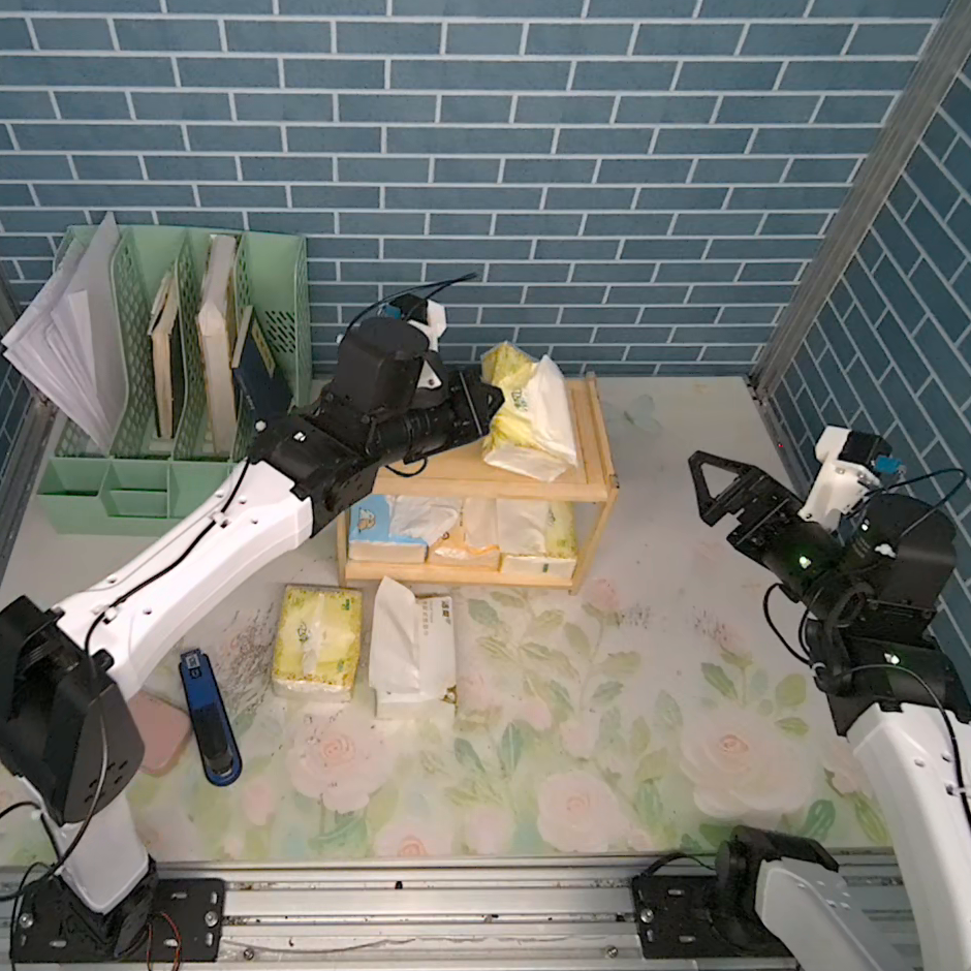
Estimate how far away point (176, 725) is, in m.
0.860
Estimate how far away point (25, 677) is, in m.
0.475
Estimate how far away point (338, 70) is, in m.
0.892
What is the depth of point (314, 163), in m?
0.982
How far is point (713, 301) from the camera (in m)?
1.169
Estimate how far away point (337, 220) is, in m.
1.052
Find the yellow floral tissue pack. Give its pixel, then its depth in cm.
(319, 639), 90.9 cm
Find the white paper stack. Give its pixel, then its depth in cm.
(70, 346), 92.7 cm
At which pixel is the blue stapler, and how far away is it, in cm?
(223, 765), 83.9 cm
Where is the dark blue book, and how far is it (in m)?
(251, 374), 1.027 m
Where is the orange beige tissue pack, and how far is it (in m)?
(455, 546), 0.958 m
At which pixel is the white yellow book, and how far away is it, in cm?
(215, 320), 92.8 cm
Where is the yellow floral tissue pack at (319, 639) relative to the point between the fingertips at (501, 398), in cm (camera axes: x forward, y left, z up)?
15.0, 19.3, -27.9
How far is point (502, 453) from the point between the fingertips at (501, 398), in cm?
5.9
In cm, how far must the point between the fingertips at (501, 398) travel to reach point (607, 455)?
17.3
